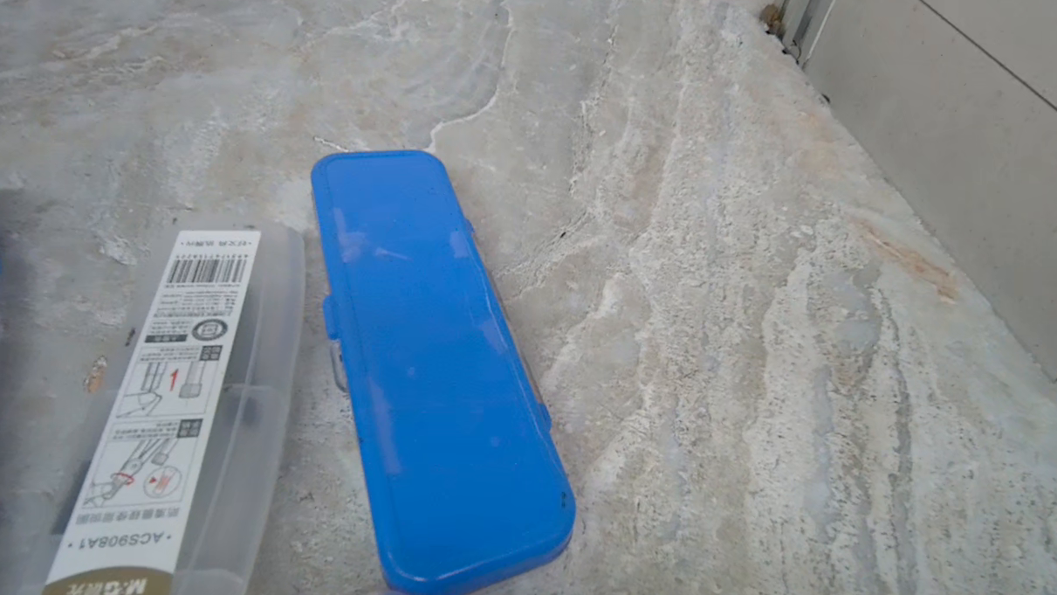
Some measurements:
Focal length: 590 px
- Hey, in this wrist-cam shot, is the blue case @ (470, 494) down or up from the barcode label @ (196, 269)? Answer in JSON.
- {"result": "down"}
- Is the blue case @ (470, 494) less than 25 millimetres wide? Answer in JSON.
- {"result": false}
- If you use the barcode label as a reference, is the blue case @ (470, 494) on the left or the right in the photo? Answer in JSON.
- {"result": "right"}
